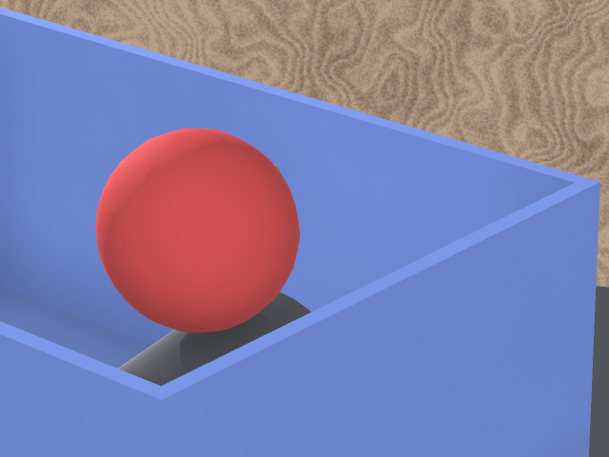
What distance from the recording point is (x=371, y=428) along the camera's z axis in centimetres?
73.1

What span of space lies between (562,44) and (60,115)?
16.21 inches

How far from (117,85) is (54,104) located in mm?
38

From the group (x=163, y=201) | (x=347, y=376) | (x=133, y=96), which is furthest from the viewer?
(x=133, y=96)

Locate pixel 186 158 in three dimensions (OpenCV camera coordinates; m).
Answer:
(-0.036, -0.022, 0.770)

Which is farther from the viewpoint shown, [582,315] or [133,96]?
[133,96]

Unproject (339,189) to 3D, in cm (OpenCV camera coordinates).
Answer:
(1.2, -1.3, 86.3)

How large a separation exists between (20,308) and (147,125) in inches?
4.39

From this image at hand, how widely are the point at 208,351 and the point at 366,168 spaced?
0.098 metres

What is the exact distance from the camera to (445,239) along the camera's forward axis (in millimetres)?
836

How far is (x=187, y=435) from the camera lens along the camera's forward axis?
0.666 meters

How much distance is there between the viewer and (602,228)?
132.3cm

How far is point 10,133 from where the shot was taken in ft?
3.190

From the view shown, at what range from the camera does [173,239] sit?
0.763m

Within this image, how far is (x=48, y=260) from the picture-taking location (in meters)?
0.981

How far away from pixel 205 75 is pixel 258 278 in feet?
0.452

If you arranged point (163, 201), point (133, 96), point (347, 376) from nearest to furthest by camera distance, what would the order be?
point (347, 376)
point (163, 201)
point (133, 96)

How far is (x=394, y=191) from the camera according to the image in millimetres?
846

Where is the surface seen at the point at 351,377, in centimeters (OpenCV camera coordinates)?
(1.4, 4.3, 71.7)

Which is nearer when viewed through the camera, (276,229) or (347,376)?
(347,376)

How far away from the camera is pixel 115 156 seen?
93.5cm

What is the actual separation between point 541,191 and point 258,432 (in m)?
0.159
